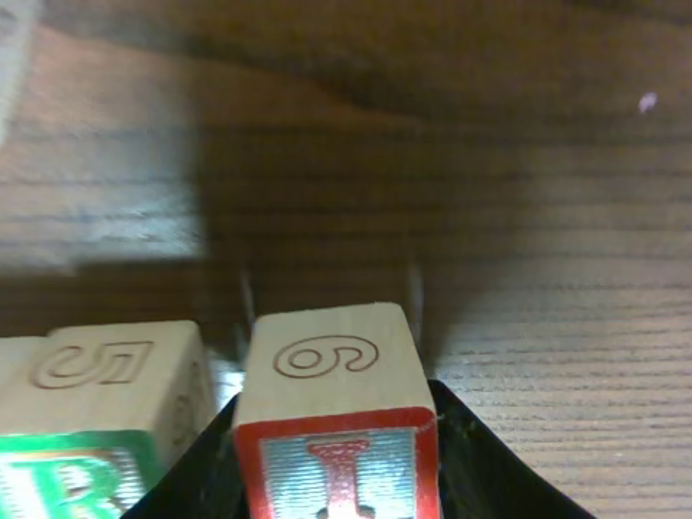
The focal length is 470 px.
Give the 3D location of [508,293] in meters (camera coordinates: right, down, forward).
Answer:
(0.033, 0.007, 0.096)

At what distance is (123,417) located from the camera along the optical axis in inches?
2.72

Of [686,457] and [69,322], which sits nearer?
[69,322]

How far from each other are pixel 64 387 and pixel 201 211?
3.8 centimetres

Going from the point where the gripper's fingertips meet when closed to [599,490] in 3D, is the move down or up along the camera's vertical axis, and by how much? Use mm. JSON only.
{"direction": "down", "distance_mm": 24}

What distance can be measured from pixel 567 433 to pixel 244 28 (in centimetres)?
11.0

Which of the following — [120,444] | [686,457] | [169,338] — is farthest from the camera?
[686,457]

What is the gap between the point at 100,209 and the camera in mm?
84

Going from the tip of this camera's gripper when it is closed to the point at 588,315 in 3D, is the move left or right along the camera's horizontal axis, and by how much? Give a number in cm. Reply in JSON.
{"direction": "right", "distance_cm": 5.5}

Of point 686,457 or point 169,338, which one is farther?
point 686,457

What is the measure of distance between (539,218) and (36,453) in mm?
93

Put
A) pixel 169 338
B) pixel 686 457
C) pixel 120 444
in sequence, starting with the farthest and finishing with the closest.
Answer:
pixel 686 457
pixel 169 338
pixel 120 444

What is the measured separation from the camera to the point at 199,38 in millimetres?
74

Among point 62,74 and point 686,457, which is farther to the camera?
point 686,457

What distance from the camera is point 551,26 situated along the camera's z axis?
0.076 metres

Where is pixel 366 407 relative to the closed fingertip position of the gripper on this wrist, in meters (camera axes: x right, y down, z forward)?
(0.007, -0.012, -0.025)

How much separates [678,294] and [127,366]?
0.109 metres

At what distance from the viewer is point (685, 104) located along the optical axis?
8.3 centimetres

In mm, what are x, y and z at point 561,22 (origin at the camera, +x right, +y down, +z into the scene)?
(35, -38, 76)

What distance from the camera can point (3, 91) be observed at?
7.0cm

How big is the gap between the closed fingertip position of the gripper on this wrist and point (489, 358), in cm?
3.8

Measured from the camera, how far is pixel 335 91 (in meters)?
0.078

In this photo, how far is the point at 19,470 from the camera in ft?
0.226

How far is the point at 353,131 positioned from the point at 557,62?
0.036 metres

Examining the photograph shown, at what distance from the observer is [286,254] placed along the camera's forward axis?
0.090 meters

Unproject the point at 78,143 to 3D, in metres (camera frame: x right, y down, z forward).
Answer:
(-0.046, -0.020, 0.079)
